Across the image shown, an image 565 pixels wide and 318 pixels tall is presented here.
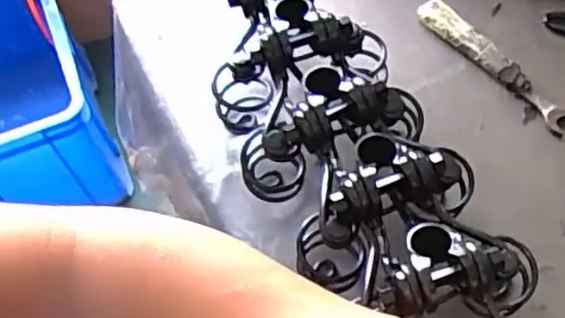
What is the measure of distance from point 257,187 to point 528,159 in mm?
206

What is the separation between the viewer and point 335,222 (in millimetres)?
398

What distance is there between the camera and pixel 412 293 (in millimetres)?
350

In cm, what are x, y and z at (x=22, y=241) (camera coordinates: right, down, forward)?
(-11.2, 3.7, 31.0)

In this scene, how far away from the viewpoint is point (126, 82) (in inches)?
23.61

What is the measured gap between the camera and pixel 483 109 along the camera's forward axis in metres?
0.521

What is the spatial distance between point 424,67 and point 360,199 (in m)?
0.202

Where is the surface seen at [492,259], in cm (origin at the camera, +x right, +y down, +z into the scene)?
(11.7, 5.6, 35.8)

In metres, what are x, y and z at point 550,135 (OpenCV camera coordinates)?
(0.206, -0.018, 0.495)

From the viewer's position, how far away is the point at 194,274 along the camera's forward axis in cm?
31.4

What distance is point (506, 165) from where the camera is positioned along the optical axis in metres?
0.494

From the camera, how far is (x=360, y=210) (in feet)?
1.306

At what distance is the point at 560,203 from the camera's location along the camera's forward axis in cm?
45.9

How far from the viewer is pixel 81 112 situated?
1.185 metres
